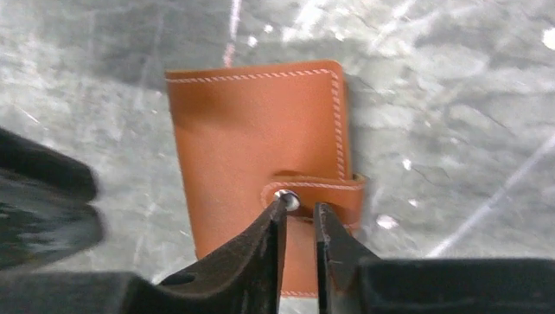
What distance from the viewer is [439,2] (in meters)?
0.130

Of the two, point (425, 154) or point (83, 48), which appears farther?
point (83, 48)

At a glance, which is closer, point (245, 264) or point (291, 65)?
point (245, 264)

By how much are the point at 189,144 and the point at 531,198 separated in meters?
0.142

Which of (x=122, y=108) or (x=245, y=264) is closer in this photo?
(x=245, y=264)

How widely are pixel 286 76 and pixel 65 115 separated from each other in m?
0.126

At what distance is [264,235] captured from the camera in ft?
0.377

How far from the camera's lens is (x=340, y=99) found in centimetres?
13.5

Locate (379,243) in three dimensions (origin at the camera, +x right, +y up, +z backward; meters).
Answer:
(0.047, -0.040, -0.169)

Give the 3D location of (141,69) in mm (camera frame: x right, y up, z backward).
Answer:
(-61, 39, -177)

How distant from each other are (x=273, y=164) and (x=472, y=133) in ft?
0.262

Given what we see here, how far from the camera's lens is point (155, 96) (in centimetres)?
17.9

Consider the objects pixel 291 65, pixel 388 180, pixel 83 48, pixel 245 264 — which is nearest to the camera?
pixel 245 264

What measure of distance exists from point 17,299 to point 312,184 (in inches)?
4.67

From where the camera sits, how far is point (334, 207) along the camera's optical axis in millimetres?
149

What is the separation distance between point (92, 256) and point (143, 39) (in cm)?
13.5

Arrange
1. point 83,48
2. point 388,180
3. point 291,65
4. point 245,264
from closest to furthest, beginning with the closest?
point 245,264 → point 291,65 → point 388,180 → point 83,48

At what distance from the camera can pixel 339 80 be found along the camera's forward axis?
133 mm

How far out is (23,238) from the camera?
0.335ft

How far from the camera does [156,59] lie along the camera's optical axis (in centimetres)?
17.3

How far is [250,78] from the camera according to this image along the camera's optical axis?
0.463 ft

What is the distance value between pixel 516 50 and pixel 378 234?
9.3 centimetres

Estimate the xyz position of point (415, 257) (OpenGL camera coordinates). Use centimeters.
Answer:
(6.6, -4.8, -17.1)
